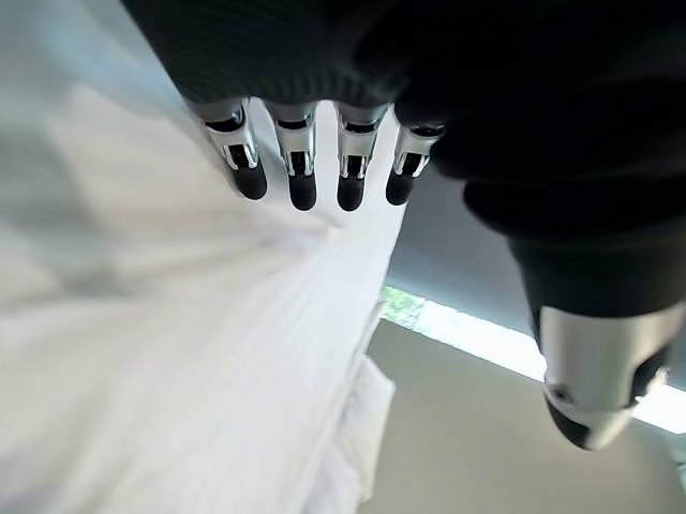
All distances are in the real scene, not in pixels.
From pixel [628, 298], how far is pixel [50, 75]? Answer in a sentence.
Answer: Between pixel [628, 298] and pixel [50, 75], the distance is 18.6 cm.
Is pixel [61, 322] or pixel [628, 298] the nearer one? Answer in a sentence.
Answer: Checking pixel [61, 322] against pixel [628, 298], the one with less depth is pixel [628, 298].
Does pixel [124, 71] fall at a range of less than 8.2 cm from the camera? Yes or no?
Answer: No.
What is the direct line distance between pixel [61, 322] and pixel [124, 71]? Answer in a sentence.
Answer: Measured point to point, pixel [61, 322] and pixel [124, 71] are 10.7 cm apart.
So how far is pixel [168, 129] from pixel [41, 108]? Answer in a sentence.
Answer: As the crow flies, pixel [168, 129] to pixel [41, 108] is 5.1 cm.
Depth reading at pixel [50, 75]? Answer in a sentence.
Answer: Along the camera's viewing axis, pixel [50, 75] is 11.5 cm out.
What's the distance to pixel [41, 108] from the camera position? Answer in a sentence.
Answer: Relative to the camera, pixel [41, 108] sits at a depth of 11.5 cm.
